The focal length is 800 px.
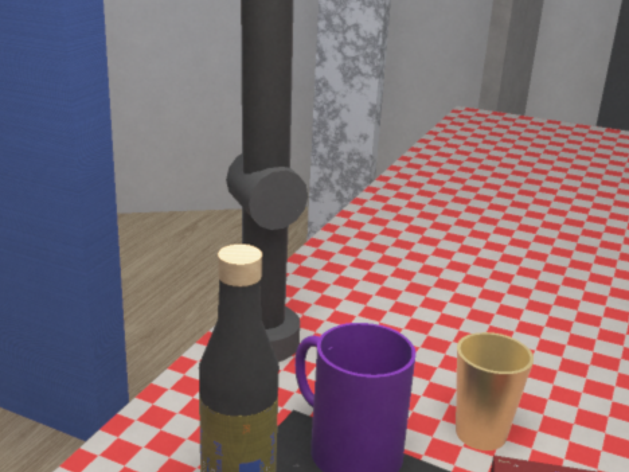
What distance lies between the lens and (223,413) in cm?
57.8

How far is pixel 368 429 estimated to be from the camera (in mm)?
661

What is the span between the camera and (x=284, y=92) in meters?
0.737

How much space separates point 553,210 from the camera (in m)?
1.255

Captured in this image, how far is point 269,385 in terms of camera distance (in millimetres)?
580

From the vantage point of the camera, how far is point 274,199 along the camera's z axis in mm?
766

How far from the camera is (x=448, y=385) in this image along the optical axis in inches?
32.54

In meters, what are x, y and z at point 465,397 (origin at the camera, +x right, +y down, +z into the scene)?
(0.133, 0.143, 0.722)

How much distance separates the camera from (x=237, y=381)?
1.861 ft

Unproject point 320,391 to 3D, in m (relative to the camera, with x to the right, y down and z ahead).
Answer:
(0.005, 0.130, 0.672)

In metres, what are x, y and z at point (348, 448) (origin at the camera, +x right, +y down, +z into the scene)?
(0.028, 0.177, 0.671)

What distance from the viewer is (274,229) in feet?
2.557

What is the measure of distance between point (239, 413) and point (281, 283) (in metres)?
0.262
